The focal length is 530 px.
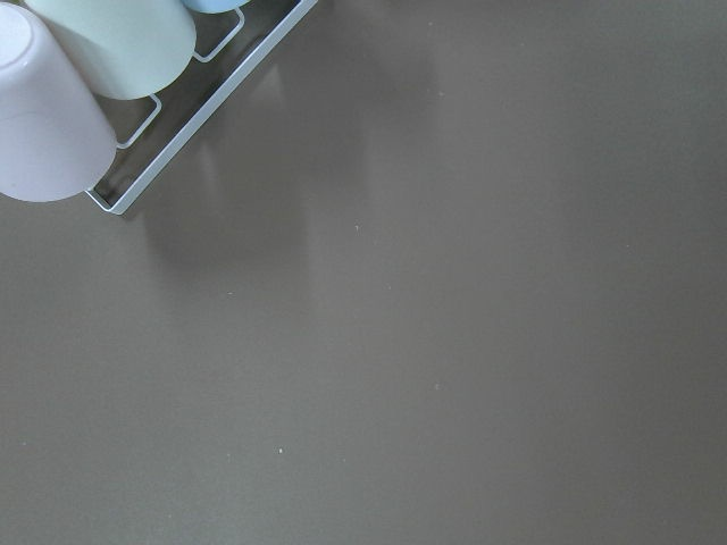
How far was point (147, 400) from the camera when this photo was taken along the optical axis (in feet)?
1.290

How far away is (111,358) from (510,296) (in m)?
0.297

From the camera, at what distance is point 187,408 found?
0.389 m

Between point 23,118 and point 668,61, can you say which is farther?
point 668,61

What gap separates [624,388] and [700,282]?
0.087 meters

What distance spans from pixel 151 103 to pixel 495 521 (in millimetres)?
394

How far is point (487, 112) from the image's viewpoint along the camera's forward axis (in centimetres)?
37.5

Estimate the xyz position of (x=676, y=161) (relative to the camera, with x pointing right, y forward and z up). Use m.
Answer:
(0.212, 0.357, 0.077)

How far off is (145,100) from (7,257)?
0.166 m

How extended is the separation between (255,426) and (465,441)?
149 millimetres

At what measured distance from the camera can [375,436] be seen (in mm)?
371

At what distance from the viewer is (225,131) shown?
0.400 m

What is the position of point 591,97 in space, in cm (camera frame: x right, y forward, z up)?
(15.8, 36.7, 12.4)

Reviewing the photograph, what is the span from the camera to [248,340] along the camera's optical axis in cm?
38.7

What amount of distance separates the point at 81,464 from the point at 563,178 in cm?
41.0

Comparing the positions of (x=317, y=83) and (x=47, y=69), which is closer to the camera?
(x=47, y=69)

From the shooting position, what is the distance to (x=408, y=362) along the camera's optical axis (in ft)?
1.218

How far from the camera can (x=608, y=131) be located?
14.33 inches

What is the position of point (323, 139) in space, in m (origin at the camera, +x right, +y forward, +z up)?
(-0.030, 0.389, 0.101)

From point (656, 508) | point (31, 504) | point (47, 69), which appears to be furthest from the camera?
point (31, 504)

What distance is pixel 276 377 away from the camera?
38.2cm

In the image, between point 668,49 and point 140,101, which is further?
point 140,101

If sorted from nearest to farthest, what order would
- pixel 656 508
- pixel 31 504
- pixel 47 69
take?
pixel 47 69, pixel 656 508, pixel 31 504
